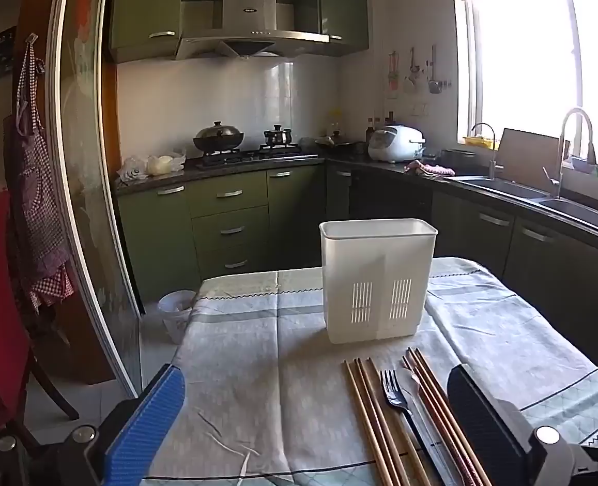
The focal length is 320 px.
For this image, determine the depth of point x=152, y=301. I'd estimate 177 cm.
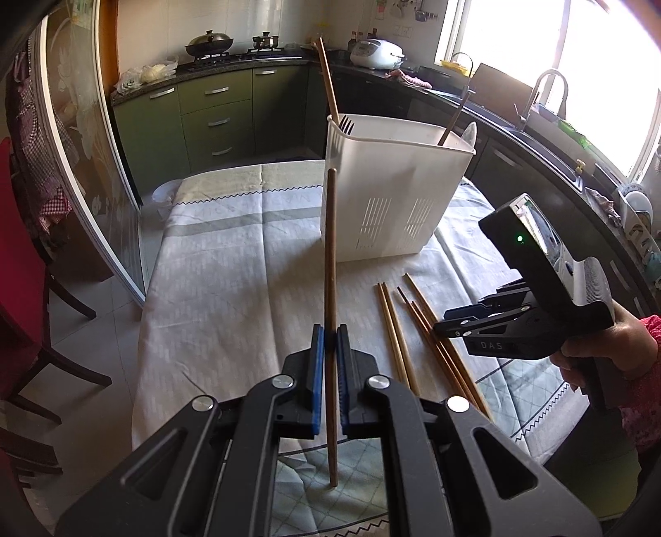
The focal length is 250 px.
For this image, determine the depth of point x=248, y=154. I'd estimate 161 cm.
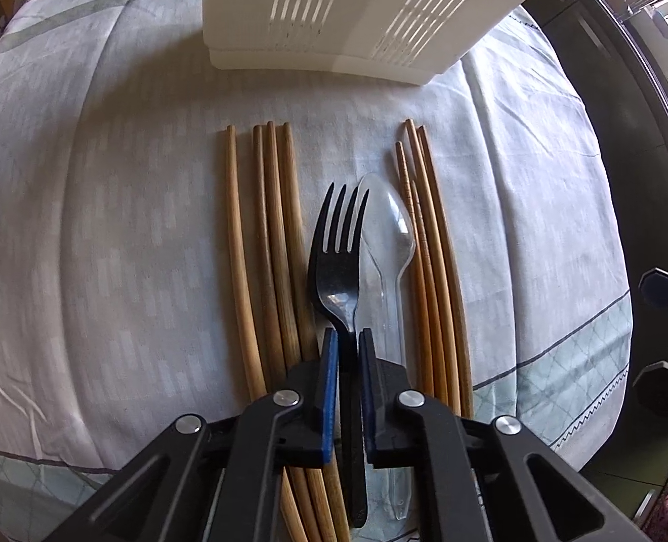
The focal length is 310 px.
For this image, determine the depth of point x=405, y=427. I'd estimate 7 cm.
